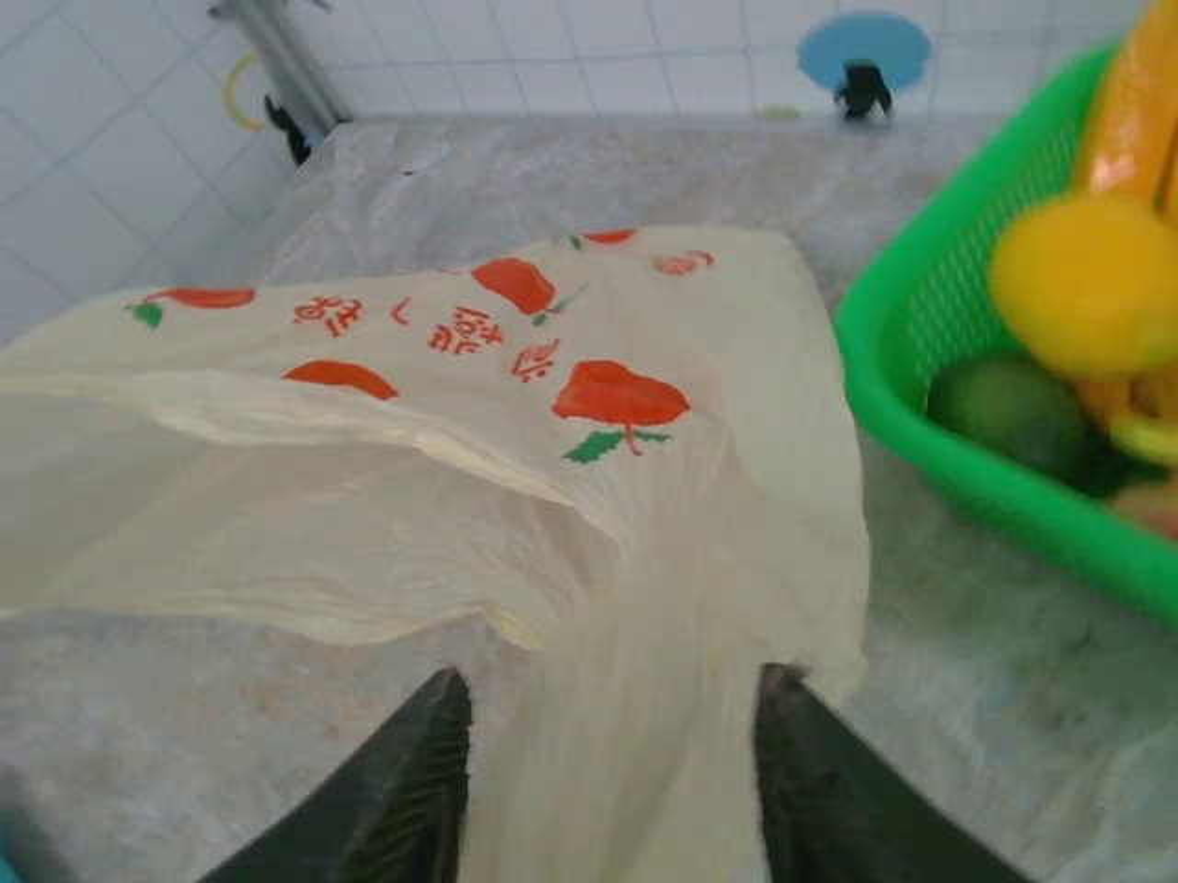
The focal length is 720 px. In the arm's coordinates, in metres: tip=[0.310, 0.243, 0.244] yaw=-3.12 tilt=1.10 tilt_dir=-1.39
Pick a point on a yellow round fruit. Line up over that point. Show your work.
Yellow round fruit: at (1086, 265)
Going straight down, the gripper lands at: (794, 870)
Error right in the image ≈ 0.147 m
Error up in the image ≈ 0.188 m
Image right, in the arm's axes = (cos(yaw), sin(yaw)) = (cos(-3.12), sin(-3.12)) = (-1.000, -0.022)
Image up, in the arm's axes = (-sin(yaw), cos(yaw)) = (0.022, -1.000)
Move = error right · image right + error up · image up = 0.147 · (-1.000, -0.022) + 0.188 · (0.022, -1.000) = (-0.143, -0.191) m
Target = tip + move = (0.310, 0.243) + (-0.143, -0.191) = (0.167, 0.052) m
Length of the move = √((-0.143)² + (-0.191)²) = 0.239 m
Already lined up (within 0.02 m)? 0.239 ≥ 0.02, so no
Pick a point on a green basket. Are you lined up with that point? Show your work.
Green basket: at (917, 313)
Going straight down, the gripper lands at: (794, 870)
Error right in the image ≈ 0.089 m
Error up in the image ≈ 0.198 m
Image right, in the arm's axes = (cos(yaw), sin(yaw)) = (cos(-3.12), sin(-3.12)) = (-1.000, -0.022)
Image up, in the arm's axes = (-sin(yaw), cos(yaw)) = (0.022, -1.000)
Move = error right · image right + error up · image up = 0.089 · (-1.000, -0.022) + 0.198 · (0.022, -1.000) = (-0.085, -0.200) m
Target = tip + move = (0.310, 0.243) + (-0.085, -0.200) = (0.225, 0.043) m
Length of the move = √((-0.085)² + (-0.200)²) = 0.217 m
Lined up (within 0.02 m)? 0.217 ≥ 0.02, so no
